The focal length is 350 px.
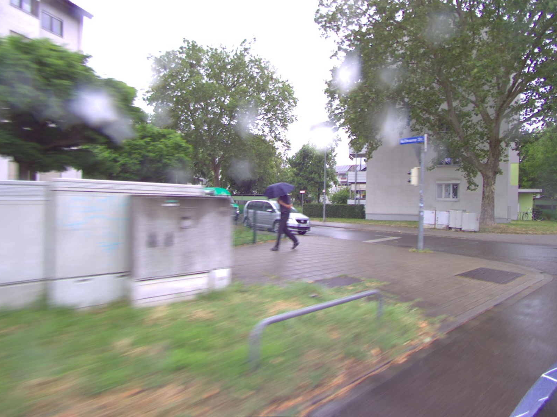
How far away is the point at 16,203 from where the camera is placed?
13.3 ft

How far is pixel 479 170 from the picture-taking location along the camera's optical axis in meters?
23.0

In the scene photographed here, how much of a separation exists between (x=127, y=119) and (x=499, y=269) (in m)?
9.61

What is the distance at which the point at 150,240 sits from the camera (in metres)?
4.57

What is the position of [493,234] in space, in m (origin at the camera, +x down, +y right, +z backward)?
(1.25, 10.96, -17.73)

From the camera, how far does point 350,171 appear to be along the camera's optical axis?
33.3 metres

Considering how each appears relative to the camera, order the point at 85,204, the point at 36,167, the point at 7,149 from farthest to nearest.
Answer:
1. the point at 36,167
2. the point at 7,149
3. the point at 85,204

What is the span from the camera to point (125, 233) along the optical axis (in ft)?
15.6

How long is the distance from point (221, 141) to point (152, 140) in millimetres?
17998

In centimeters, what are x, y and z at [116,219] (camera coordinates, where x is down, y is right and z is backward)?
(15, -221, -468)

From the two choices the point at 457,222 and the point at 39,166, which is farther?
the point at 457,222

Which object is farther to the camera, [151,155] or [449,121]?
[449,121]

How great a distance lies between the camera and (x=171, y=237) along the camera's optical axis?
4.73 meters

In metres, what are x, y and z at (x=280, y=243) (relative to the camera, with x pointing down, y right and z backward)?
(1.08, 0.05, -11.00)

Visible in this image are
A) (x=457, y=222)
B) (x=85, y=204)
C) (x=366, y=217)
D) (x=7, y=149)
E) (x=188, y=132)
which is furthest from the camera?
(x=188, y=132)

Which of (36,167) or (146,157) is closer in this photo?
(36,167)

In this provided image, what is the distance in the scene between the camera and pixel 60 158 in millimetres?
8168

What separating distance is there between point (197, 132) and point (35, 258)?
32.5 meters

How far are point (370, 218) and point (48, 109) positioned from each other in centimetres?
2647

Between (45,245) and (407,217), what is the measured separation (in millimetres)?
28432

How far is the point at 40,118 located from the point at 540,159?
42484 mm

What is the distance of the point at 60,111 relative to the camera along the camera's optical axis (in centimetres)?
732

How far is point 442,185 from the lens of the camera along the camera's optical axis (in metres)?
28.4
